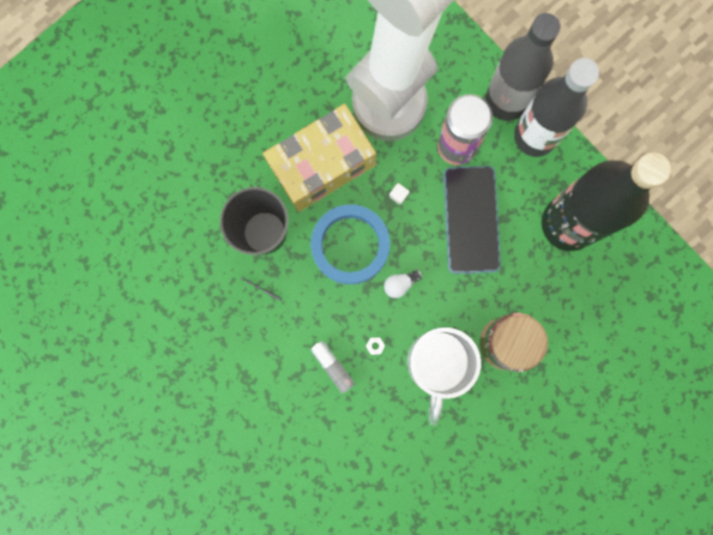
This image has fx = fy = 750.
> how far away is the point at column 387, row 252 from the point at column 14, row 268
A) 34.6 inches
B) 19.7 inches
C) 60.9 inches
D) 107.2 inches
B) 19.7 inches
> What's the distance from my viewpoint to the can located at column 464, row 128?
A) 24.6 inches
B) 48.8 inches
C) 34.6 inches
C) 34.6 inches
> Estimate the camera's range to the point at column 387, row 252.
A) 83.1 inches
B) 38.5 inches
B) 38.5 inches
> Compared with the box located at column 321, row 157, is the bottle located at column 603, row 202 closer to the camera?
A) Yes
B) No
A) Yes
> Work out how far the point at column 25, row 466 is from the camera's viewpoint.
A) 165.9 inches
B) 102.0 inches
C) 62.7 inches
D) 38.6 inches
D) 38.6 inches
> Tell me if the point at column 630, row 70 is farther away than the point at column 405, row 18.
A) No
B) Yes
B) Yes
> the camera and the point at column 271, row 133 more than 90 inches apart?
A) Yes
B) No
B) No
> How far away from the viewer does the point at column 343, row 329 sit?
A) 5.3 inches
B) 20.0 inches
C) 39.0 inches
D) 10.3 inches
C) 39.0 inches
